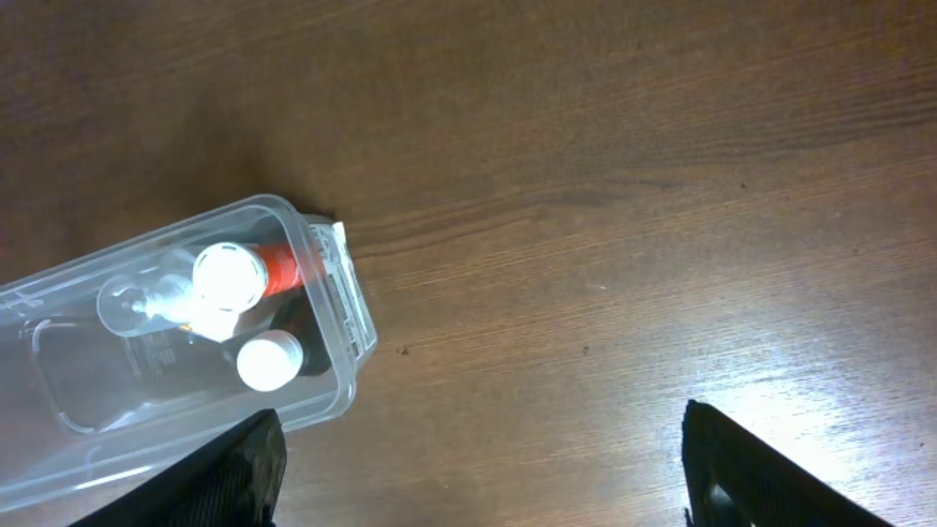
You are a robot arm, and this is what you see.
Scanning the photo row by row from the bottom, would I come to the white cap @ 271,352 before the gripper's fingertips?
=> no
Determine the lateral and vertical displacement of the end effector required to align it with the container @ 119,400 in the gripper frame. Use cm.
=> 29.0 to the left, 19.7 down
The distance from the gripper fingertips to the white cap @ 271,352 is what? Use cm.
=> 18.8
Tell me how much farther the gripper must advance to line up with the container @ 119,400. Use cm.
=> 23.6
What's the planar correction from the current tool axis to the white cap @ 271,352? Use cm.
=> 10.3 to the left, 7.7 down
